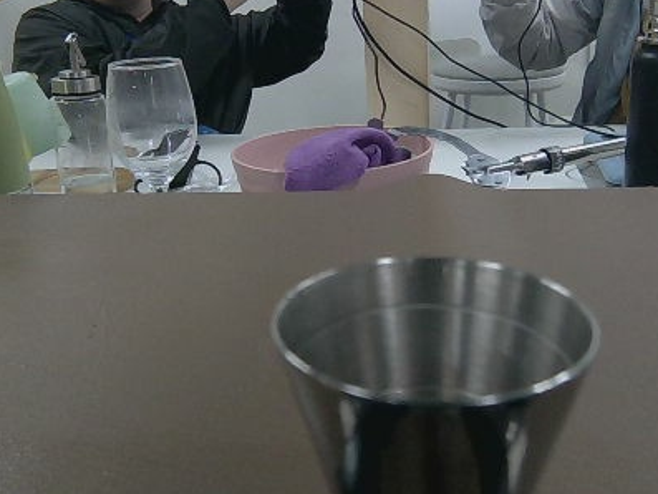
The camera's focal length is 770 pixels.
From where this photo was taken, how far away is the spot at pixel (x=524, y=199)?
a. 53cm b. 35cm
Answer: a.
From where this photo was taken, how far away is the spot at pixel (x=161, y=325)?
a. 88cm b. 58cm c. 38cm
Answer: c.
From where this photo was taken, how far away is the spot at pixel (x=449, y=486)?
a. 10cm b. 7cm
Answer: a.
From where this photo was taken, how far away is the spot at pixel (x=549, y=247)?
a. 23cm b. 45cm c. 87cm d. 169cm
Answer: b.
